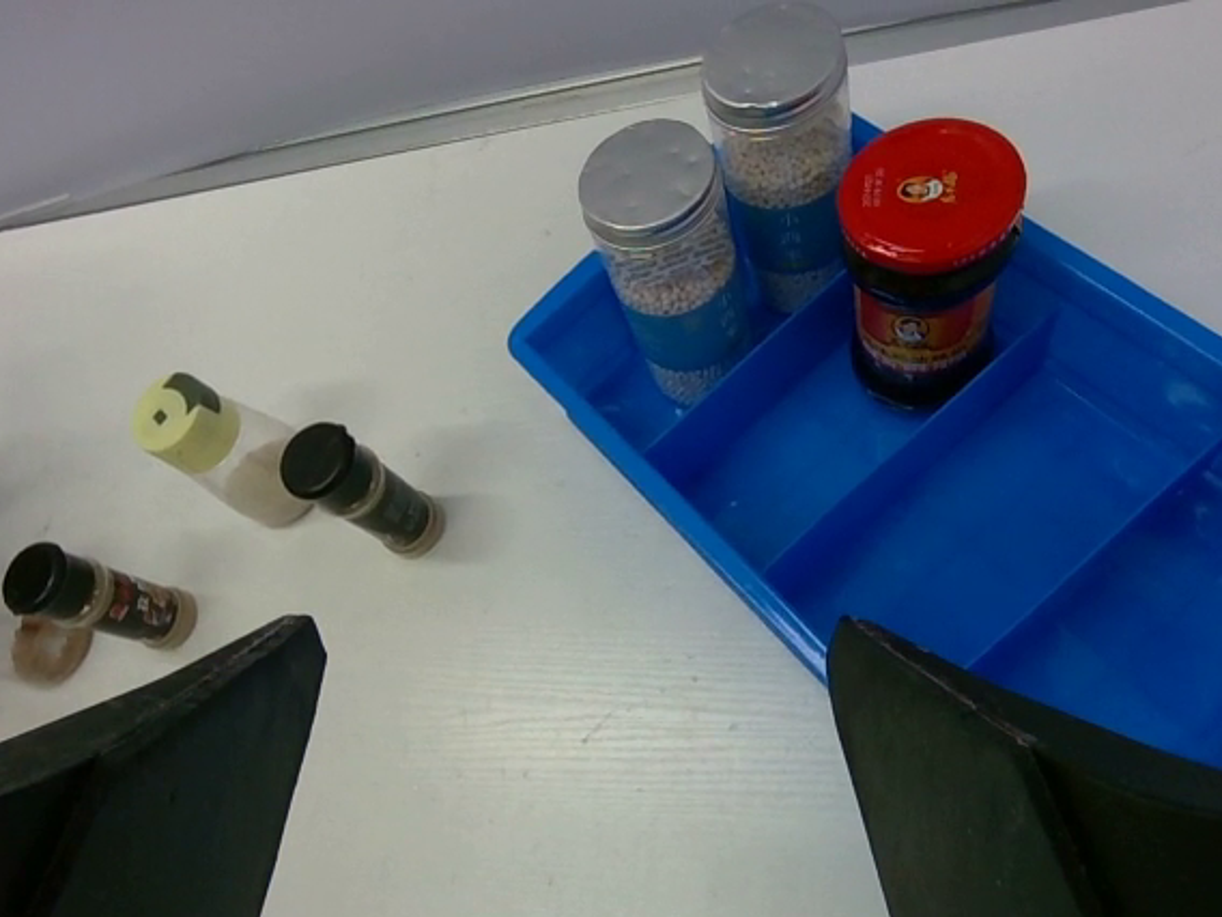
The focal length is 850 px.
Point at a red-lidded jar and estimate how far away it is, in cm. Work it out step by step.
Location: (932, 194)
Edge pixels: (846, 262), (1005, 262)
Size in pixels = 1005 − 846 = 159 px
Physical size ≈ 5.7 cm
Distance = focal length × physical size ÷ size in pixels = 850 × 5.7 ÷ 159 = 30.5 cm
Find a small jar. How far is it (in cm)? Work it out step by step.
Location: (650, 192)
Edge pixels: (614, 284), (731, 235)
Size in pixels = √((731 − 614)² + (284 − 235)²) = 127 px
Physical size ≈ 5.4 cm
Distance = focal length × physical size ÷ size in pixels = 850 × 5.4 ÷ 127 = 36.1 cm
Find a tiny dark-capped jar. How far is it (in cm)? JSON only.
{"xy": [330, 472], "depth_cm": 40.6}
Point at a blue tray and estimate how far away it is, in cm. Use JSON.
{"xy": [1057, 528], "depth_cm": 38.4}
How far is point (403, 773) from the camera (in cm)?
45.2
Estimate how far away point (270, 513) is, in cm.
51.7
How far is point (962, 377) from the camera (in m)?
0.390
